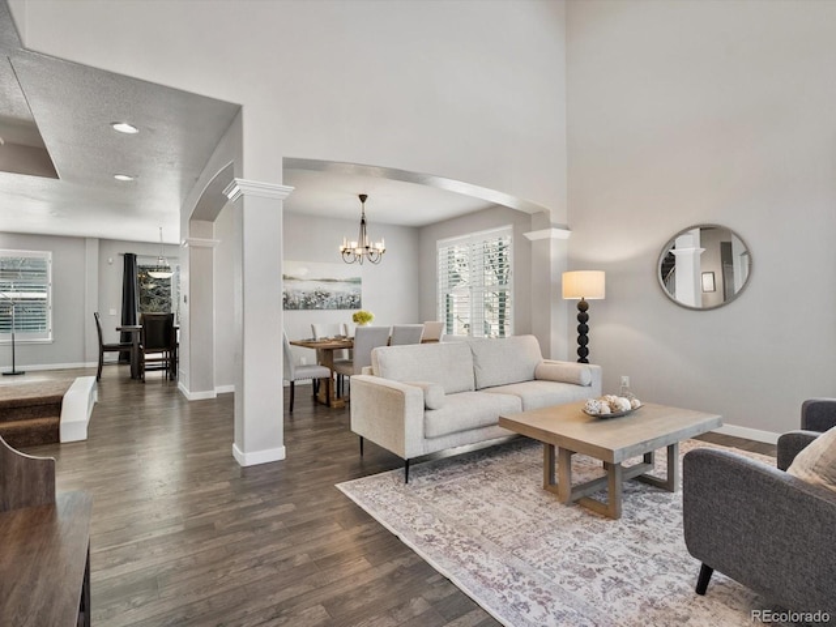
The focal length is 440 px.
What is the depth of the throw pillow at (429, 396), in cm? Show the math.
Edges: (412, 381), (435, 409)
True size ≈ 24.9 cm
Apparent size = √((435 - 412)² + (409 - 381)²) = 36 px
Distance = focal length × true size / apparent size = 440 × 24.9 / 36 = 304.3 cm
